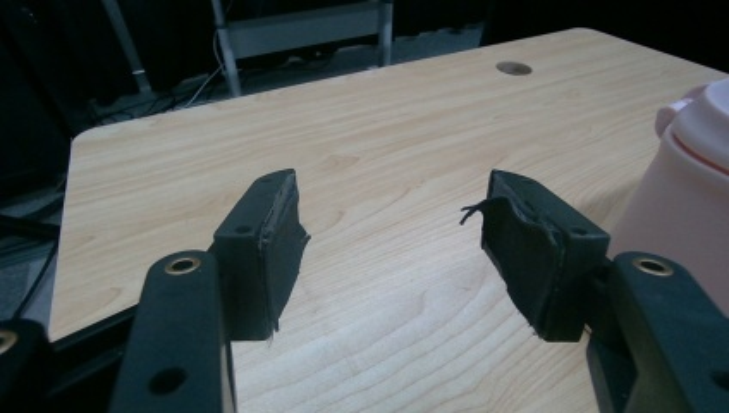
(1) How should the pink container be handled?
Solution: Grip it gently and keep it upright
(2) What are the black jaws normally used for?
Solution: Gripping and holding objects
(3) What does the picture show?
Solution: Two black gripper jaws with worn pads are open above a light wood-grain tabletop, with a pale pink container at the right edge.
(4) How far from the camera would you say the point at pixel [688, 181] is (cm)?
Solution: 14.9 centimetres
